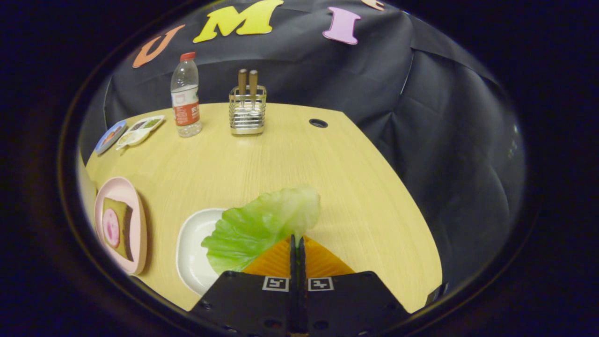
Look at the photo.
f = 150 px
Give me the range from the camera to the pale wood counter seen at (281,159). In inches, please. Answer in JSON. Answer: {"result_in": 11.3}
Can you see whether the point at (374,180) or the white tray seen at (192,248) is farther from the camera? Answer in JSON. Answer: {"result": "point at (374,180)"}
I need to know if the point at (348,257) is closer than 3 inches to the camera. Answer in JSON. Answer: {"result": false}
Does the point at (363,188) appear closer to the camera than the point at (206,217) in this picture? Answer in JSON. Answer: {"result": false}
Is the point at (352,94) out past 10 inches from the camera? Answer in JSON. Answer: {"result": true}
Between the point at (363,188) and the point at (348,257), what's the distance? In inches, please. Answer in JSON. Answer: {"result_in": 6.1}
